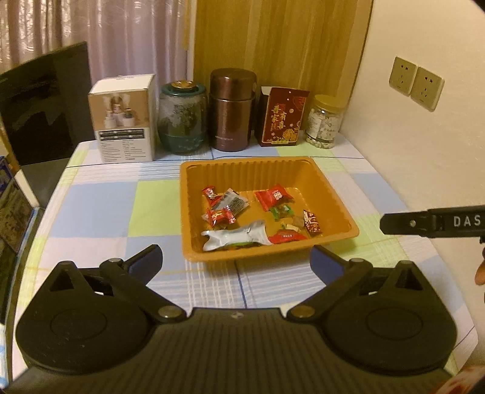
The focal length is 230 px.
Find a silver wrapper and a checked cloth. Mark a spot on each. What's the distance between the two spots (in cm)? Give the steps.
Silver wrapper: at (233, 238), depth ≈ 34.8 cm
Checked cloth: at (100, 212), depth ≈ 37.7 cm
Difference across the image ≈ 25.9 cm
Depth difference = 37.7 − 34.8 = 2.9 cm
Distance = √(difference across the image² + depth difference²) = √(25.9² + 2.9²) = 26.1 cm
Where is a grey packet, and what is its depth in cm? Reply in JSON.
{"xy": [234, 201], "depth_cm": 41.0}
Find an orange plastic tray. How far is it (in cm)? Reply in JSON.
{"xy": [333, 193], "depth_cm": 38.3}
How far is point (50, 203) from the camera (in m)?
0.368
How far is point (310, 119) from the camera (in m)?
0.603
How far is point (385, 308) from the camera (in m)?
0.052
